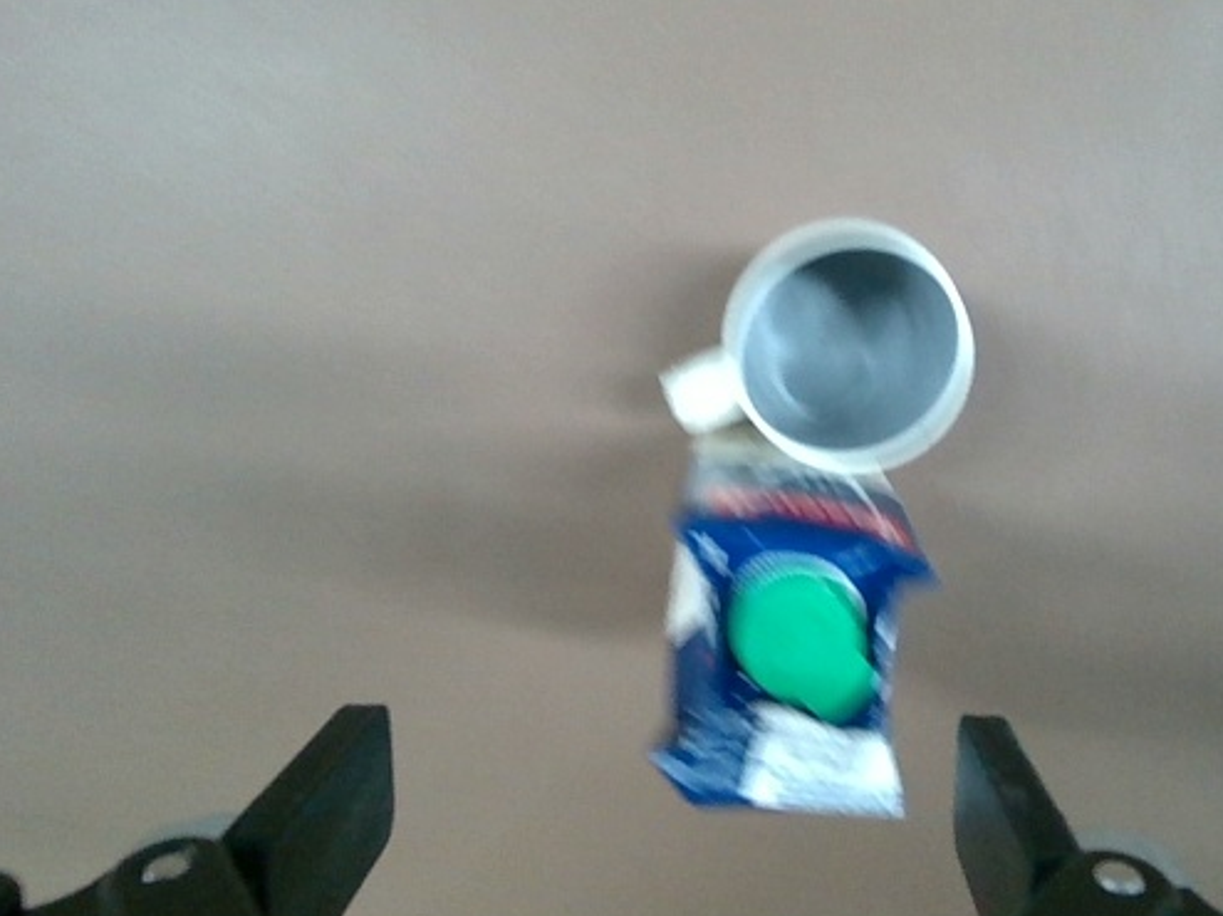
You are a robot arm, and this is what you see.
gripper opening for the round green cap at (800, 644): 4 cm
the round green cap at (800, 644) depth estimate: 26 cm
